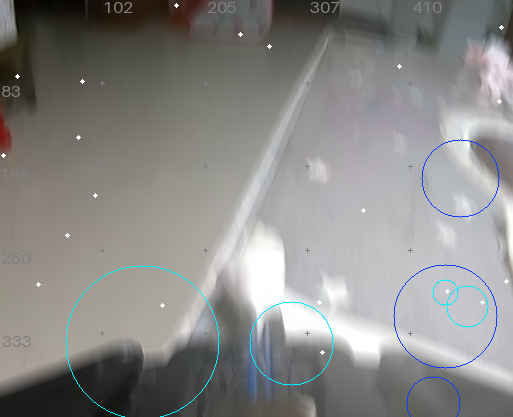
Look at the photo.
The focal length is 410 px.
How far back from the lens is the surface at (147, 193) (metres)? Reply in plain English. The depth of the surface at (147, 193) is 1.42 meters.
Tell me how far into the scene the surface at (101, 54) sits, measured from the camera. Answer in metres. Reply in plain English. The surface at (101, 54) appears at a camera distance of 2.67 meters.
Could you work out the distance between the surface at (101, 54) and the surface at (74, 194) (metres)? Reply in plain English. The surface at (101, 54) and the surface at (74, 194) sit about 1.74 meters from each other.
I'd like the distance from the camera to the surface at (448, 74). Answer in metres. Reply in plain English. Measured from the camera, the surface at (448, 74) is 0.74 meters away.
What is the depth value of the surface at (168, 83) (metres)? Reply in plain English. The surface at (168, 83) sits 2.28 meters from the camera.
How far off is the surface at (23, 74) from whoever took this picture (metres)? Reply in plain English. The range from the camera to the surface at (23, 74) is 1.77 meters.
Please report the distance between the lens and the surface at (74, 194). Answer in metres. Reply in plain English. Along the camera's viewing axis, the surface at (74, 194) is 1.37 meters out.
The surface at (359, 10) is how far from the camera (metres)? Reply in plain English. The scene depth at the surface at (359, 10) is 4.24 meters.
